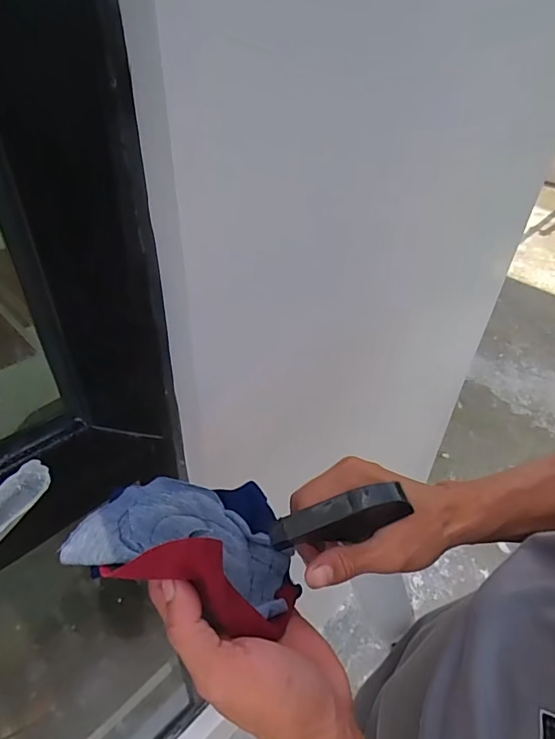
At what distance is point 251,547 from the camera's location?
0.330m

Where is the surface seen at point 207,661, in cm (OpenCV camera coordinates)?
(-3.4, 14.2, 22.6)

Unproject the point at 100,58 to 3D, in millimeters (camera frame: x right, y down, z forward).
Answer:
(-94, -165, 246)

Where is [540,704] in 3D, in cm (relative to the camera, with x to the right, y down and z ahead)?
(12.4, 15.9, 22.0)

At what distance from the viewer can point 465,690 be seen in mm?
253

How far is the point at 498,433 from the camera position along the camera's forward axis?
1.691 m

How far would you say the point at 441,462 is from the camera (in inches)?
62.27

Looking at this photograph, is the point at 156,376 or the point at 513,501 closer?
the point at 513,501

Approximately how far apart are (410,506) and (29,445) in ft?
0.878

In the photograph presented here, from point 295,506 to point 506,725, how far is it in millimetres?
165

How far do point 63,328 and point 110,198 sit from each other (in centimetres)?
8.9

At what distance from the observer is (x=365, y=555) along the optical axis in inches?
11.47

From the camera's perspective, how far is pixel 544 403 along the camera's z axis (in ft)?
5.793

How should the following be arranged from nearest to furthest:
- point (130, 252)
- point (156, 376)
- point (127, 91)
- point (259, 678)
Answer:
point (259, 678) → point (127, 91) → point (130, 252) → point (156, 376)

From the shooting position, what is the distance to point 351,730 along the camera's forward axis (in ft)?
0.813

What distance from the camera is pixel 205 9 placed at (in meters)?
0.311

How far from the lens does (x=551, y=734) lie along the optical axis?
209 millimetres

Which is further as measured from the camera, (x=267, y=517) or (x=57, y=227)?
(x=267, y=517)

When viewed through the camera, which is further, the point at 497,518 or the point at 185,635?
the point at 497,518

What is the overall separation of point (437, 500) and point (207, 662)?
18.4 centimetres

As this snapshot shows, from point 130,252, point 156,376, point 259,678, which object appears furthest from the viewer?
point 156,376

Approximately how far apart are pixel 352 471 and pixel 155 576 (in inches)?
5.85

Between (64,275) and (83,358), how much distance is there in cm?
6.1
